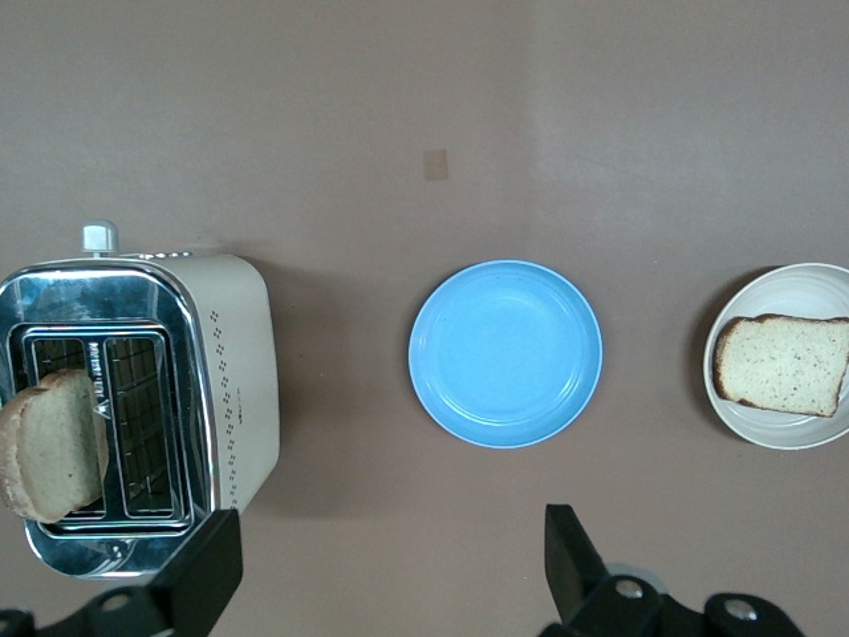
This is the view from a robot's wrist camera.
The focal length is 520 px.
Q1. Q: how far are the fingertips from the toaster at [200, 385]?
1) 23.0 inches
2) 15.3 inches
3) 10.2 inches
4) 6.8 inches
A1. 3) 10.2 inches

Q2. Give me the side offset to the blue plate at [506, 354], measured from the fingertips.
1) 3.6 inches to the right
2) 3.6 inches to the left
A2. 1) 3.6 inches to the right

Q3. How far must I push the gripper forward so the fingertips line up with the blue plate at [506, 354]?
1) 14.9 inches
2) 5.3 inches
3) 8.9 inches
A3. 1) 14.9 inches

